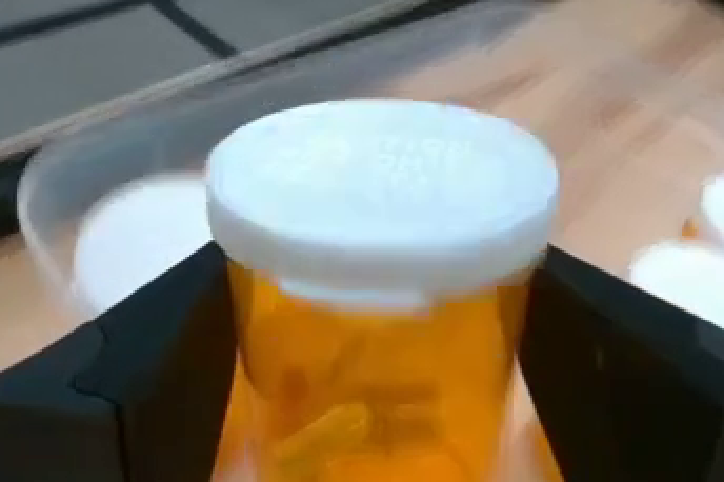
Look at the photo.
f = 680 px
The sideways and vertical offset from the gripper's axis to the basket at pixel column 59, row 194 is 9.8 cm left and 3.7 cm down.
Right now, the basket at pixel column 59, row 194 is 15.5 cm from the gripper tips.
